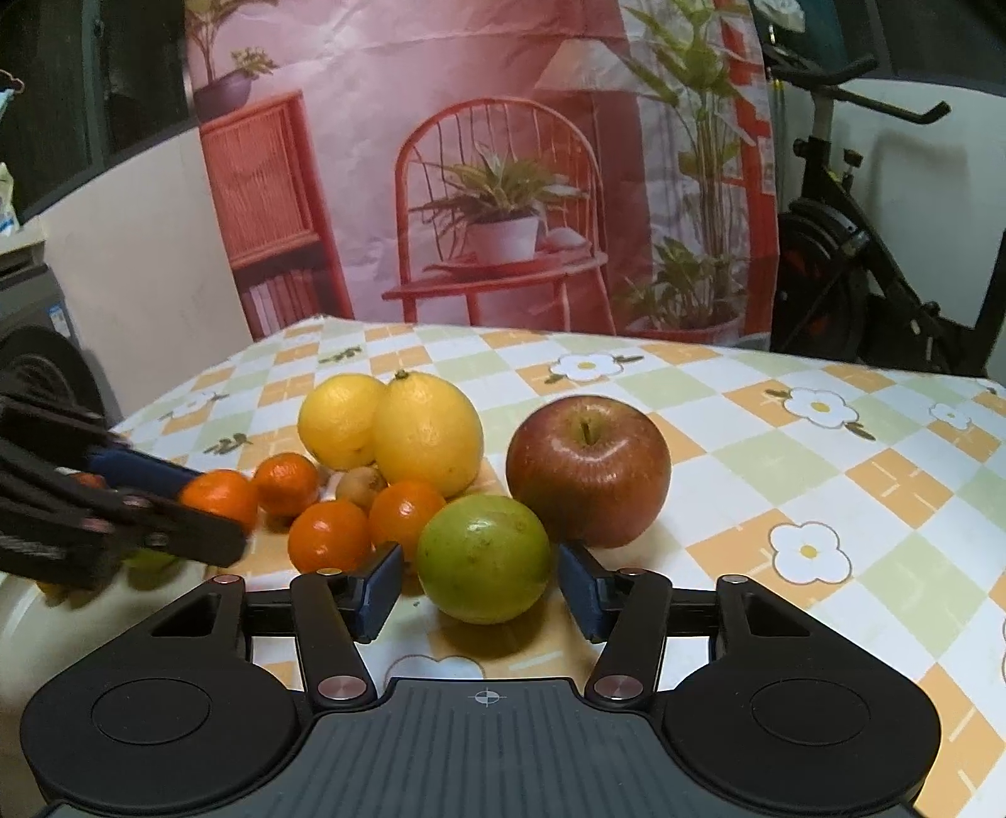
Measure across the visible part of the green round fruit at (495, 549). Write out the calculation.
Physical size ≈ 4.1 cm
Edges: (434, 604), (534, 515)
Size in the image = √((534 − 434)² + (604 − 515)²) = 134 px
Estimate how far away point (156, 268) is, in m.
0.930
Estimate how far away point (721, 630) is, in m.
0.071
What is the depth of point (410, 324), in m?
0.519
